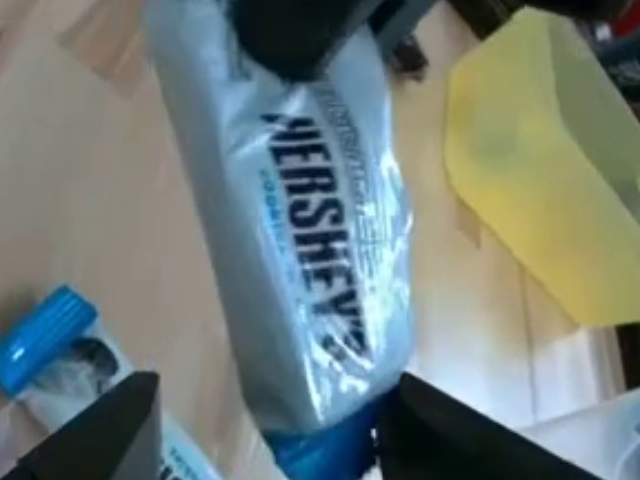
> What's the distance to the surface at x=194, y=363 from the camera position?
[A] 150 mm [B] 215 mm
[B] 215 mm
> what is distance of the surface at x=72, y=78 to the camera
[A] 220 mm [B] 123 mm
[A] 220 mm
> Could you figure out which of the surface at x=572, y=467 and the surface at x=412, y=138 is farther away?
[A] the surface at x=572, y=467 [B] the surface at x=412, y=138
[B] the surface at x=412, y=138
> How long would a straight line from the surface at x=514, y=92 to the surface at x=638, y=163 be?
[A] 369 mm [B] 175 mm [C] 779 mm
[B] 175 mm
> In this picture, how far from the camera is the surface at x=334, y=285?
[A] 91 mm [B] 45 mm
[A] 91 mm
